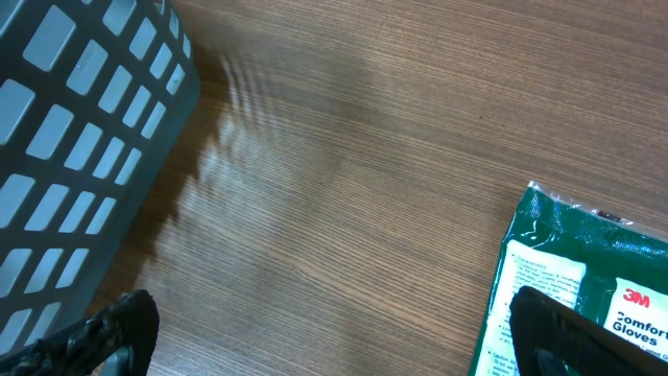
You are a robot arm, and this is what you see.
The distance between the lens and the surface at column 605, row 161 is 26.1 cm.
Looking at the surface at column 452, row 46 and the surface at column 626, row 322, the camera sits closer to the surface at column 626, row 322.
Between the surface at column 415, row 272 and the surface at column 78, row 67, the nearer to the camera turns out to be the surface at column 78, row 67.
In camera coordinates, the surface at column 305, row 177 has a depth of 27.4 cm.
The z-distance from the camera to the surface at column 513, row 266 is 23.6 cm.
